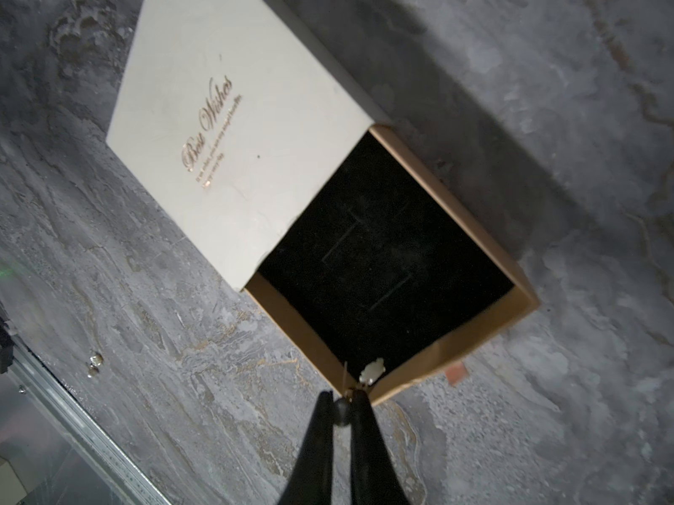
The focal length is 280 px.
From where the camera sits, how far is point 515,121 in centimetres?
10.0

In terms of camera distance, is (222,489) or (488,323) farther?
(222,489)

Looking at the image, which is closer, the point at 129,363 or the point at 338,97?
the point at 338,97

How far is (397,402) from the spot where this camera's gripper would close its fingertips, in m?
0.08

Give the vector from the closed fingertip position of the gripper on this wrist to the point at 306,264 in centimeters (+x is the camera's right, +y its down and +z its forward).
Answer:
(-1.7, -4.4, 3.3)

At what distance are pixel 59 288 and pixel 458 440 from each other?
0.34 metres

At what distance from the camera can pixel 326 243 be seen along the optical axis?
123 millimetres

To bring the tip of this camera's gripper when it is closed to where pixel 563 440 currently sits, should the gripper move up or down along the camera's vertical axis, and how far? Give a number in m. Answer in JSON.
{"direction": "down", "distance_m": 0.034}

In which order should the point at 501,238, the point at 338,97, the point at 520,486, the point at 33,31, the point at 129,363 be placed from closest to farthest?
the point at 338,97 → the point at 501,238 → the point at 520,486 → the point at 33,31 → the point at 129,363

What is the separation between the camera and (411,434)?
16.4 centimetres

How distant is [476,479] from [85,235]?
1.007 ft

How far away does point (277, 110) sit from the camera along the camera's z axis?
95 mm

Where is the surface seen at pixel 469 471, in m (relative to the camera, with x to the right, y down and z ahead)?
(0.074, 0.114, 0.158)

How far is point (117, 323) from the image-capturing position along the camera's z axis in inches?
9.64

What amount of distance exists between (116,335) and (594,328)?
32.7 centimetres

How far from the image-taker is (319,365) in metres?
0.13

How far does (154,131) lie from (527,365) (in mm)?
188

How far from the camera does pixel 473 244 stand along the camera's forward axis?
0.10m

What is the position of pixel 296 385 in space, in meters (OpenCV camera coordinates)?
(-0.026, 0.081, 0.187)

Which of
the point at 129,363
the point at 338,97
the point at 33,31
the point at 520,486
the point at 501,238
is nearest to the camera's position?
the point at 338,97

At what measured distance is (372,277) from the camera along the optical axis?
0.12 m

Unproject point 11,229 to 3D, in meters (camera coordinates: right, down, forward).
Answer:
(-0.294, -0.019, 0.262)

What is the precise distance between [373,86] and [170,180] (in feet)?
0.31

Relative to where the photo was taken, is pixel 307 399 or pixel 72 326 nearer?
pixel 307 399

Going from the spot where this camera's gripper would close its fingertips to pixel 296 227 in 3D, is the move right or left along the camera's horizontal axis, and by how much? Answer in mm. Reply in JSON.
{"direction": "left", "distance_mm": 21}

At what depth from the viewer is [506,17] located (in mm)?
93

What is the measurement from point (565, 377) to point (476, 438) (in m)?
0.06
